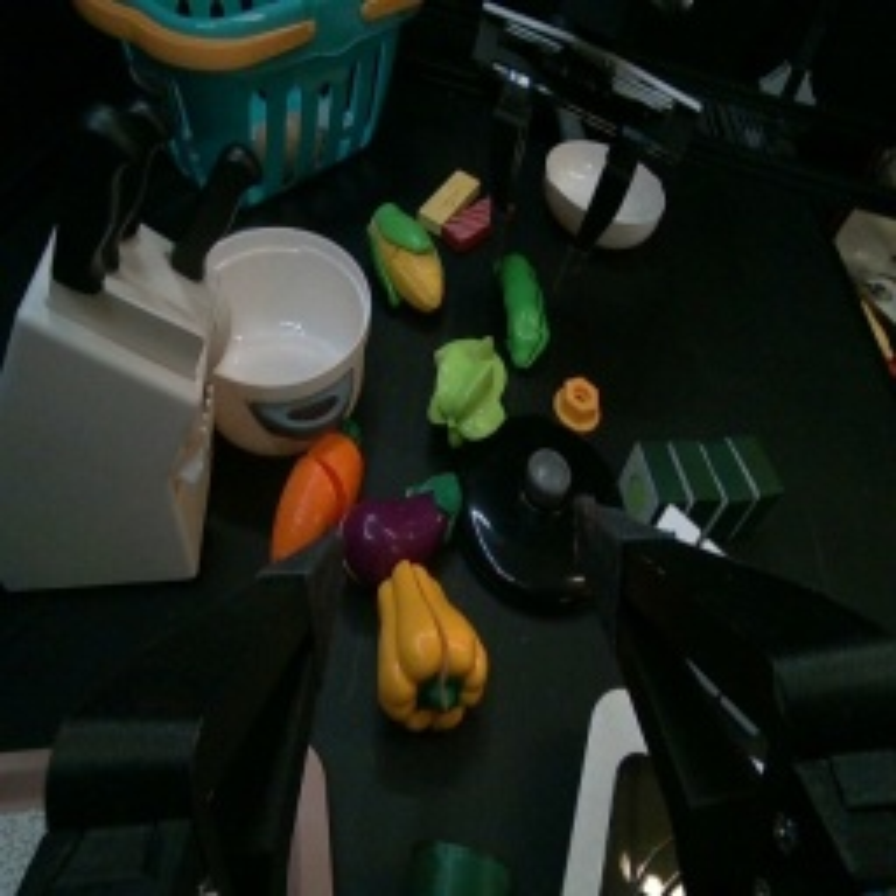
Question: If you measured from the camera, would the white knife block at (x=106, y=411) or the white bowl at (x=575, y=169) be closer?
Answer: The white knife block

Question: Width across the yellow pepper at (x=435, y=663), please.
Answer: 4.7 centimetres

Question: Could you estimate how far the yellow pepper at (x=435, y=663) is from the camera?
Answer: 24.0 centimetres

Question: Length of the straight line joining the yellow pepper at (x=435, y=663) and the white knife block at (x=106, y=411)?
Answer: 15.6 centimetres

